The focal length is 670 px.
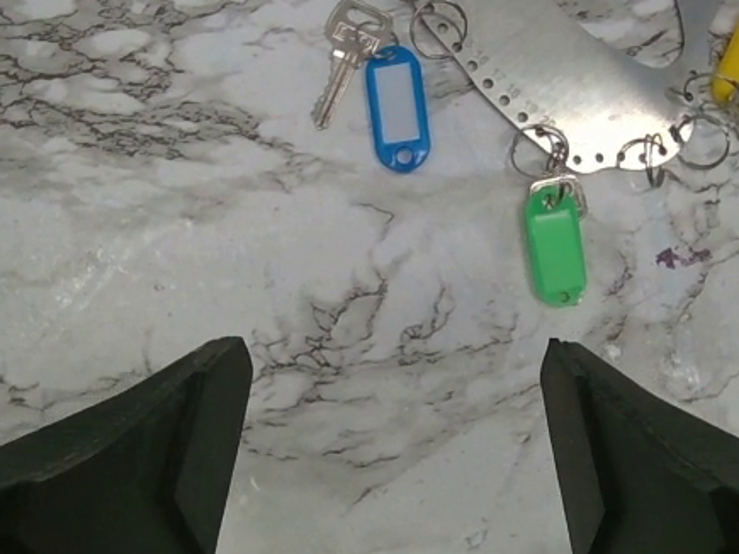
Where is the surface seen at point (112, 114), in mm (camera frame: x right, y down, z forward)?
(-97, -62, 260)

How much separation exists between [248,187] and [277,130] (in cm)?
2.5

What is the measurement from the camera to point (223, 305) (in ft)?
0.86

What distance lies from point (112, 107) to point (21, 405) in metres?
0.12

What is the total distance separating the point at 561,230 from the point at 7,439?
0.744 ft

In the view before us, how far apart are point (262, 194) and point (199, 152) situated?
2.9 centimetres

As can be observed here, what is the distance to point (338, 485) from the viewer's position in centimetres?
26.6

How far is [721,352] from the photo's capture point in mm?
275

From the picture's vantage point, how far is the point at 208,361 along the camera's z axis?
0.13m

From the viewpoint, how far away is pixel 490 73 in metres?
0.27

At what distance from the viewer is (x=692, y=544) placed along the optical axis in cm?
6.7

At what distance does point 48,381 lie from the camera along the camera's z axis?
25.9 cm

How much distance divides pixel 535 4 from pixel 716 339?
16.1 cm

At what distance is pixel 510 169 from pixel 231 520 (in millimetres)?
178

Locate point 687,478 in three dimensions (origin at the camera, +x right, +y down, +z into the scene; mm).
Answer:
(35, 22, 71)

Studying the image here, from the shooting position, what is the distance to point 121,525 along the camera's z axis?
91mm

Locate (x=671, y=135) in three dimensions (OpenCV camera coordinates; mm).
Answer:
(129, -60, 273)

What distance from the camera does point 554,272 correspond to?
265 mm
